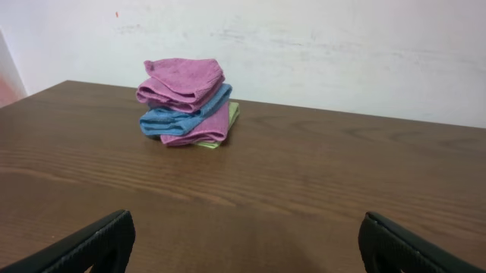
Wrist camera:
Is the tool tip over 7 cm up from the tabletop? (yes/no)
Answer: yes
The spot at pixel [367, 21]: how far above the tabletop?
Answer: 20.1 cm
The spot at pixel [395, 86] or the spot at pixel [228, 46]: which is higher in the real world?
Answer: the spot at pixel [228, 46]
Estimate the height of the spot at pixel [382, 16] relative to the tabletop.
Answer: 21.5 cm
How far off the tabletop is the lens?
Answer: 24.6 cm
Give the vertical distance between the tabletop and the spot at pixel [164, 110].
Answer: 6.1 cm
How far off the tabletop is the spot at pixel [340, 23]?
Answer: 19.2 cm
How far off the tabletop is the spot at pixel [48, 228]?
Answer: 0.0 cm
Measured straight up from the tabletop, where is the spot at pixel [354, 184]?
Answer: 0.0 cm
